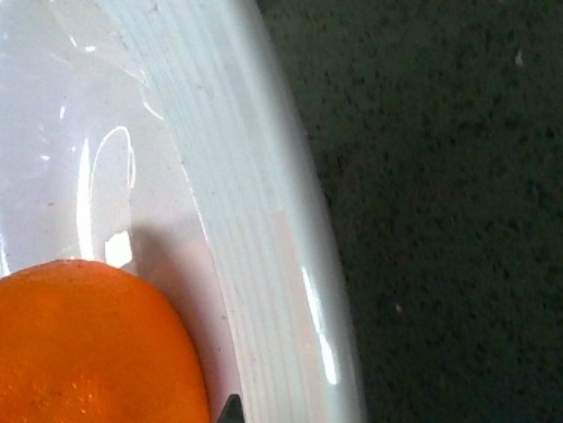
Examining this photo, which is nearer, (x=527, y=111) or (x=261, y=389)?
(x=261, y=389)

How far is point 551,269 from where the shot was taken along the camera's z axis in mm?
151

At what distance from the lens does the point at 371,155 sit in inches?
7.70

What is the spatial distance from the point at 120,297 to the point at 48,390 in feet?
0.095

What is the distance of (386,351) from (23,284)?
0.373ft

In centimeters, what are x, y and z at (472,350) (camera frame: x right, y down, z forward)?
(5.2, 3.8, 16.8)

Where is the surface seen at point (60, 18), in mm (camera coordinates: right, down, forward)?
(-54, -47, 145)

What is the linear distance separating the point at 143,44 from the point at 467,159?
11.1cm

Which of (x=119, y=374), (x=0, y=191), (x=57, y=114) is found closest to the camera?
(x=119, y=374)

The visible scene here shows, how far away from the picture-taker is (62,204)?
0.637 feet

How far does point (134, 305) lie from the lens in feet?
0.460

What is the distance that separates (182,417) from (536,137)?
0.350ft

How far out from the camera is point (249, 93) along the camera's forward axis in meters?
0.062

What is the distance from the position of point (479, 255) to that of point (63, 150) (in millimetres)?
126

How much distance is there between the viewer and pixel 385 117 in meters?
0.191

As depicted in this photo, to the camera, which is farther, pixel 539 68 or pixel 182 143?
pixel 539 68

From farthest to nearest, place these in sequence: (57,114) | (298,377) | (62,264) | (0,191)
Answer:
(0,191) > (57,114) > (62,264) > (298,377)

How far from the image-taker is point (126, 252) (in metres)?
0.171

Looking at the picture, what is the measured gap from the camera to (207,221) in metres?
0.075

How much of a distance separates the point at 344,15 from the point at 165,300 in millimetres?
111

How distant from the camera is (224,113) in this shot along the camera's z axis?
0.219 ft

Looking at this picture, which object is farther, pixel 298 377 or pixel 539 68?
pixel 539 68

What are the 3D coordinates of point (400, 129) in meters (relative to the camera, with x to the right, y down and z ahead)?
(0.034, -0.024, 0.186)
